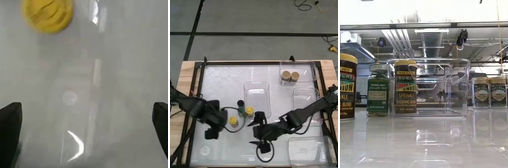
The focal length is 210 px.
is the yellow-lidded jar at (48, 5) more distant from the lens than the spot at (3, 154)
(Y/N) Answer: Y
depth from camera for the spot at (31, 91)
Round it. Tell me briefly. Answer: 31 cm or so.
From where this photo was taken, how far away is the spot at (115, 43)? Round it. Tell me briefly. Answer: 30 cm from the camera.
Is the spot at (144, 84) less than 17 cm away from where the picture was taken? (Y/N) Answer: N
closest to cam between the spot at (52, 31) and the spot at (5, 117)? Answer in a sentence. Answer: The spot at (5, 117) is closer to the camera.
